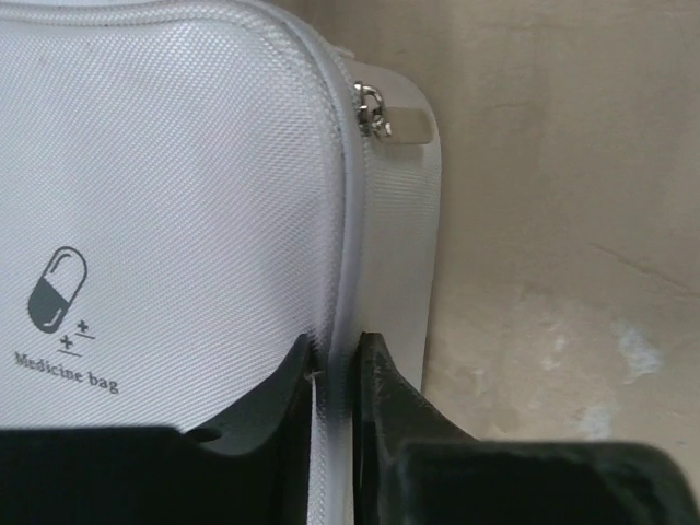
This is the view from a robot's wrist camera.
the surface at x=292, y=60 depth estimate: 13 cm
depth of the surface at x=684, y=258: 16 cm
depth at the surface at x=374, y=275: 15 cm
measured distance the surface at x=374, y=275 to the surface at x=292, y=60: 7 cm
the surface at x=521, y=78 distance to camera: 17 cm
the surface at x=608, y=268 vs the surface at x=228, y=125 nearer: The surface at x=228, y=125
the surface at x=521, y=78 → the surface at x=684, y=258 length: 9 cm
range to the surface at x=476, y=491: 3 cm
